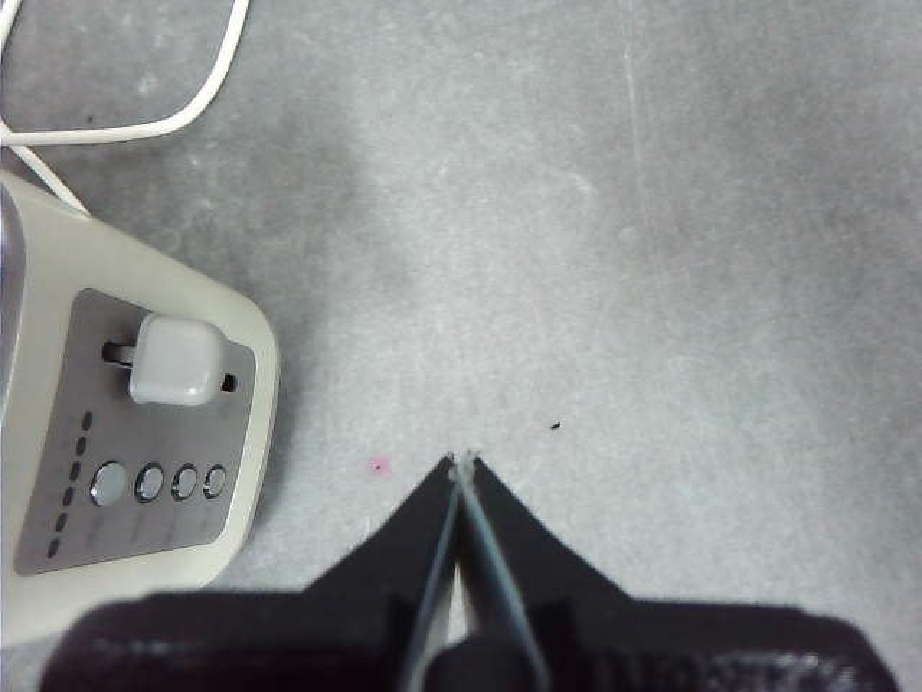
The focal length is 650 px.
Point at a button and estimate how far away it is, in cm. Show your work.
Pixel: (110, 479)
Edges: (101, 504), (115, 462)
Size in pixels = sqrt((115 - 101)^2 + (504 - 462)^2) = 44 px
True size: about 1.4 cm
Depth = focal length * true size / size in pixels = 650 * 1.4 / 44 = 20.7 cm
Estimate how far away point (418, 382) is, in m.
0.327
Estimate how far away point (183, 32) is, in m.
0.390
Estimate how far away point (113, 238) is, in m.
0.218
